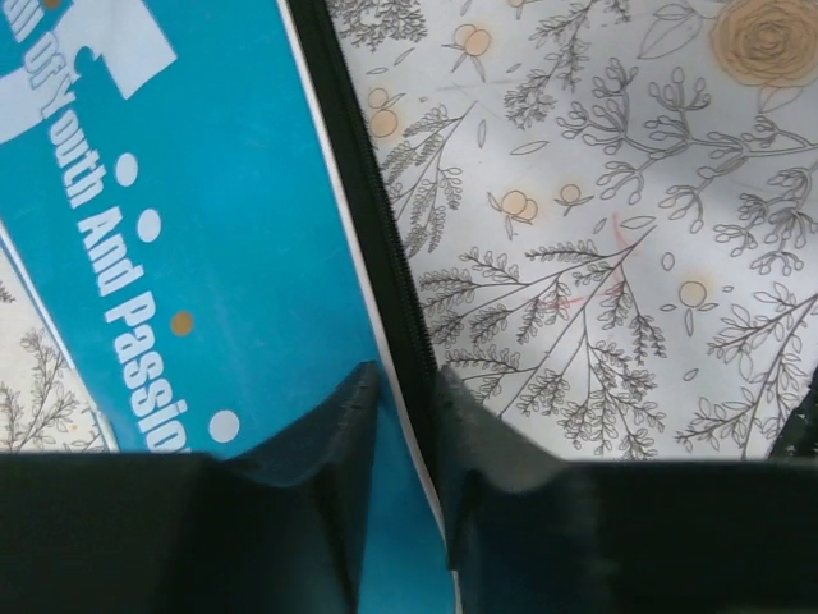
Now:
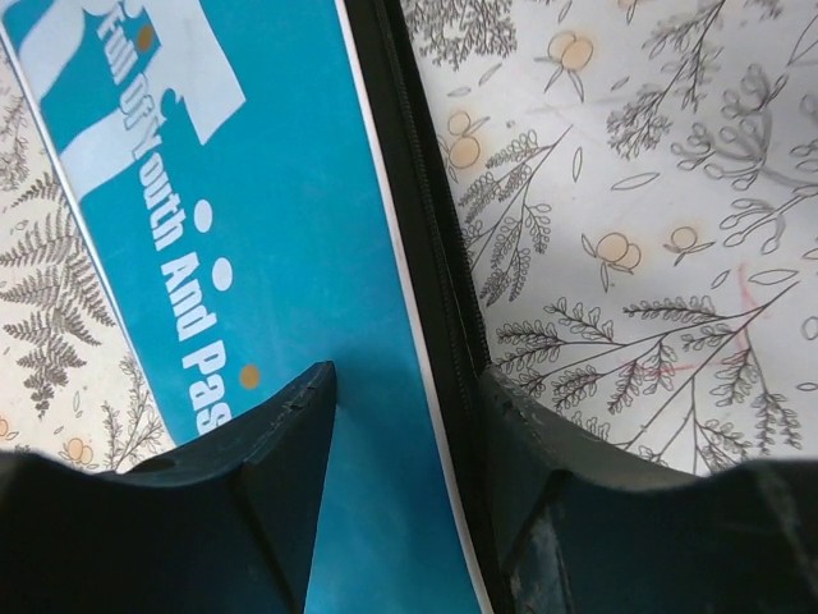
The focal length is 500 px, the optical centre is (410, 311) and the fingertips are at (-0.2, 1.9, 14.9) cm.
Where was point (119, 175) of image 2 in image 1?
[24, 135]
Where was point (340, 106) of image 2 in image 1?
[278, 68]
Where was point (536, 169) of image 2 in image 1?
[447, 138]
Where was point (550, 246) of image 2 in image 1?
[462, 203]
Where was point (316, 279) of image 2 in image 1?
[255, 225]
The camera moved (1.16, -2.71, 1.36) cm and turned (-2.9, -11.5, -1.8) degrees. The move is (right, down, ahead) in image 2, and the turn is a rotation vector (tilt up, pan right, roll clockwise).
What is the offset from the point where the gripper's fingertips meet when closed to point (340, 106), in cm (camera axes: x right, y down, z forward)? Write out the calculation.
In image 1: (278, 68)
Lens distortion: small
With the camera's turn undone = (278, 68) rotated by (2.9, 11.5, 1.8) degrees = (387, 41)
Shift in y = 41 − 106 = -65 px
Pixels from centre = 41 − 311 = -270 px
Depth = (focal length × move down − pixels from centre × move ahead) ÷ shift = (500 × (-2.71) − (-270) × 1.36) ÷ (-65) = (-1355 − (-367.2)) ÷ (-65) = -987.8 ÷ (-65) = 15.2 cm
Right of the camera = (x − centre x) × depth ÷ focal length = (340 − 410) × 15.2 ÷ 500 = -2.1 cm
Down from the camera = (y − centre y) × depth ÷ focal length = (106 − 311) × 15.2 ÷ 500 = -6.2 cm
From the fingertips = (right, down, depth) − fingertips = (-2.1, -6.2, 15.2) − (-0.2, 1.9, 14.9) = (-1.9, -8.1, 0.3) cm
Between the fingers? no
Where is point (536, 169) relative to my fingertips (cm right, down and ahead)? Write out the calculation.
In image 1: (447, 138)
Lens distortion: small
With the camera's turn undone = (447, 138) rotated by (2.9, 11.5, 1.8) degrees = (559, 105)
Shift in y = 105 − 169 = -64 px
Pixels from centre = 105 − 311 = -206 px
Depth = (focal length × move down − pixels from centre × move ahead) ÷ shift = (500 × (-2.71) − (-206) × 1.36) ÷ (-64) = (-1355 − (-280.16)) ÷ (-64) = -1074.84 ÷ (-64) = 16.8 cm
Right of the camera = (x − centre x) × depth ÷ focal length = (536 − 410) × 16.8 ÷ 500 = 4.2 cm
Down from the camera = (y − centre y) × depth ÷ focal length = (169 − 311) × 16.8 ÷ 500 = -4.8 cm
From the fingertips = (right, down, depth) − fingertips = (4.2, -4.8, 16.8) − (-0.2, 1.9, 14.9) = (4.4, -6.7, 1.9) cm
Between the fingers? no
